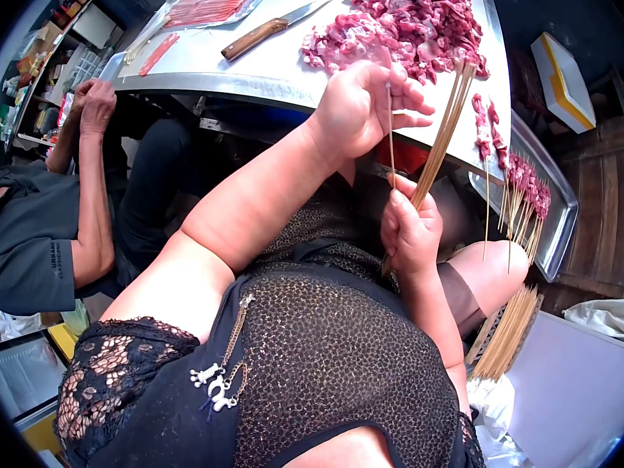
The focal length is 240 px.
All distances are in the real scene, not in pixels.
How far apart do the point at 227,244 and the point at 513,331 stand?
82.0 cm

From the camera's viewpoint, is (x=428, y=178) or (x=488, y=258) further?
(x=488, y=258)

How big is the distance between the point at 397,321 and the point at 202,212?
0.237 metres

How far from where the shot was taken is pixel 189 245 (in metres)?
0.232

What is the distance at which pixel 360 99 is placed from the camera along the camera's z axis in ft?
0.616

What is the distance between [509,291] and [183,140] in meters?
0.632

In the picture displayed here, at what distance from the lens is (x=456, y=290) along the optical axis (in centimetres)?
34.4

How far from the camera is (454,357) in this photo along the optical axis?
27.9 centimetres

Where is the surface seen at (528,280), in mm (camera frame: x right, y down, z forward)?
(678, 156, 515)

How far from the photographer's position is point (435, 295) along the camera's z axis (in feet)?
0.888

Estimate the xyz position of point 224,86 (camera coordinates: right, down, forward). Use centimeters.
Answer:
(-14.3, -23.2, 31.0)

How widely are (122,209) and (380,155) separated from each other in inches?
27.30

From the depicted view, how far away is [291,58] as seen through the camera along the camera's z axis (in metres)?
0.295

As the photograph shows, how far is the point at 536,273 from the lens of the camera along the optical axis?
1.719 feet

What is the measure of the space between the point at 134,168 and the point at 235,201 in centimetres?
34.4

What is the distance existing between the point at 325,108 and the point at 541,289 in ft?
3.084

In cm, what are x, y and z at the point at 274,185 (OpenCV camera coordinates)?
(-3.7, -4.8, 23.2)

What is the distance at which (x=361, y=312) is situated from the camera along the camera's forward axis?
215mm

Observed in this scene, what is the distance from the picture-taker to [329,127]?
0.669ft
